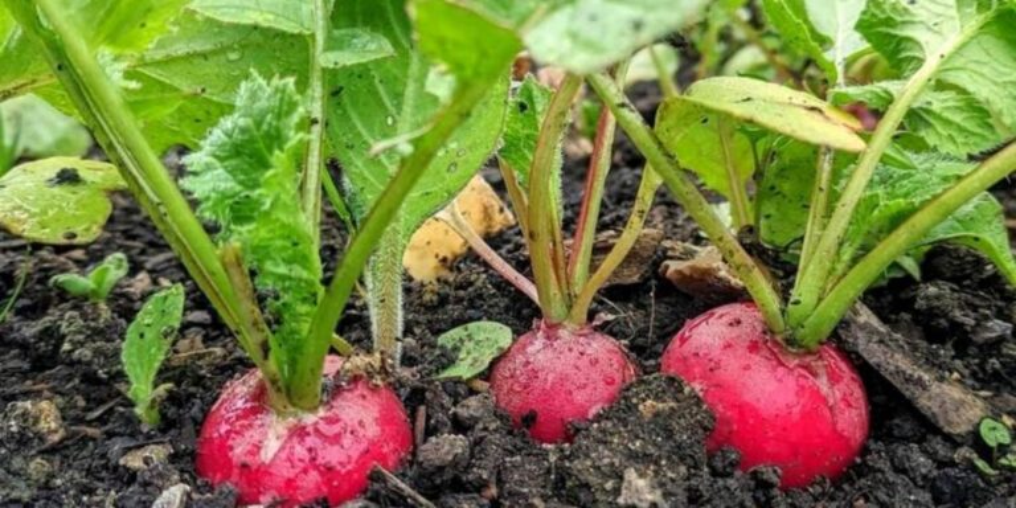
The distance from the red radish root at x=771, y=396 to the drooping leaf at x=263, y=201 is ten centimetres.
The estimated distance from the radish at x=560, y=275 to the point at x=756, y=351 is four centimetres.
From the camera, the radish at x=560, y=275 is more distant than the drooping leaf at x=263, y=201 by five centimetres.
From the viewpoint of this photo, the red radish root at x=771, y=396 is thirty-five centimetres away.
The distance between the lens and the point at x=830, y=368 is thirty-six centimetres.
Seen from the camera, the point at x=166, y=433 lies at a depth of thirty-seven centimetres.
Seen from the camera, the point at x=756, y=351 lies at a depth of thirty-five centimetres.
